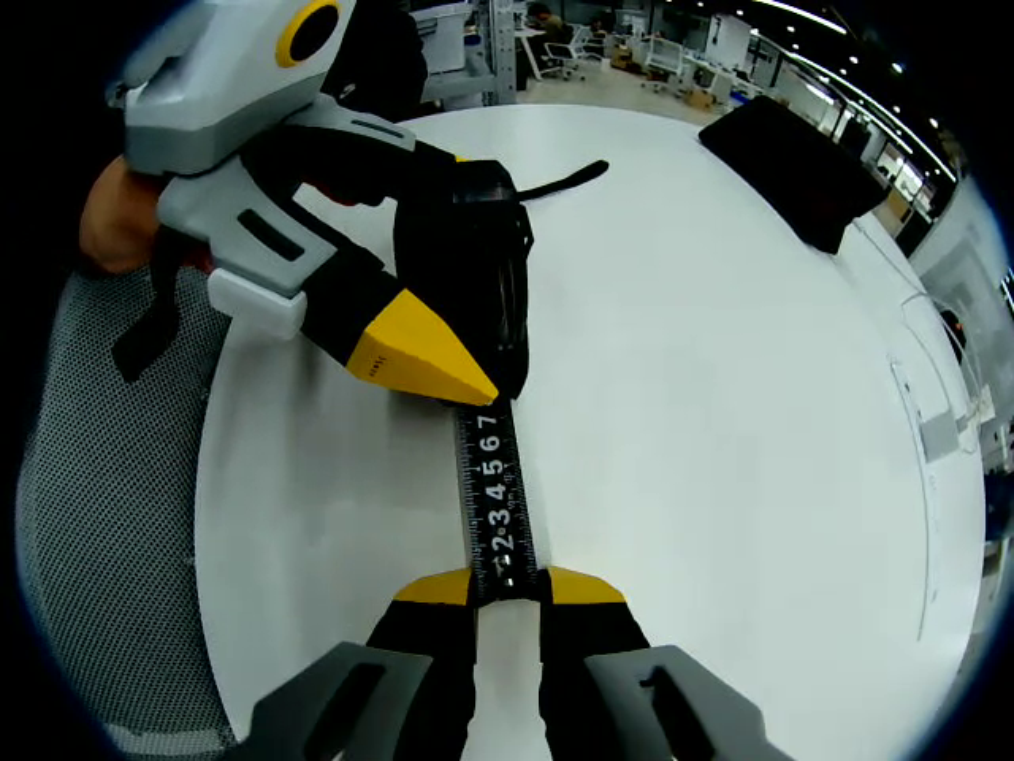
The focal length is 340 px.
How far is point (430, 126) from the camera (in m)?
0.32
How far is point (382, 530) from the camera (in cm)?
13.2
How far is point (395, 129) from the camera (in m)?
0.12
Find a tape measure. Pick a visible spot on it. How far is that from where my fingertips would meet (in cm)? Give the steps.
Where the fingertips would meet: pixel (522, 553), depth ≈ 12.5 cm
Tape measure: pixel (495, 506), depth ≈ 11.3 cm
Ahead = object depth - fingertip depth = 11.3 - 12.5 = -1.2 cm
Right of the fingertips ≈ -1.0 cm
Down from the fingertips ≈ -2.5 cm
Distance = sqrt(ahead^2 + right^2 + down^2) = sqrt((-1.2)^2 + (-1.0)^2 + (-2.5)^2) = 2.9 cm
